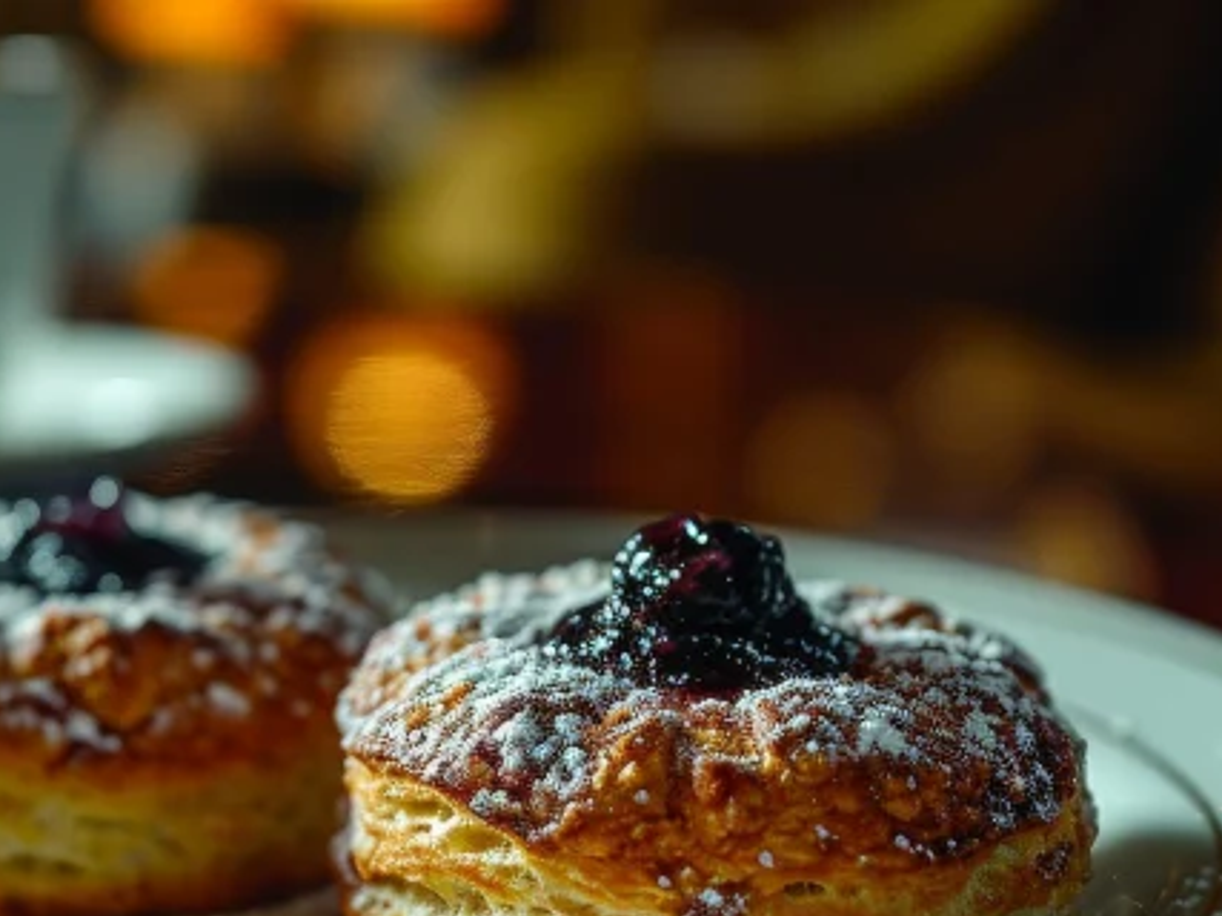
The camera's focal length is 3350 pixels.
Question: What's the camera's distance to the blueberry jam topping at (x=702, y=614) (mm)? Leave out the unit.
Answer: 385

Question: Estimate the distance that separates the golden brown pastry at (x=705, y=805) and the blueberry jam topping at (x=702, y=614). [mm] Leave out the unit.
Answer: 28

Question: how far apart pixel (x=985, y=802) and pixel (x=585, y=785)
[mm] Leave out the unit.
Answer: 44

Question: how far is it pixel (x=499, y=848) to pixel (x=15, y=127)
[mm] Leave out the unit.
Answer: 237

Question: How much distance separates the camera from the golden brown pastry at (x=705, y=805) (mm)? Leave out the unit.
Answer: 366

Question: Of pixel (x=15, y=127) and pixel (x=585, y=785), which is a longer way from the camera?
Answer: pixel (x=15, y=127)

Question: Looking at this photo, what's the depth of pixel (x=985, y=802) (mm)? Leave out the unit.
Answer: 370

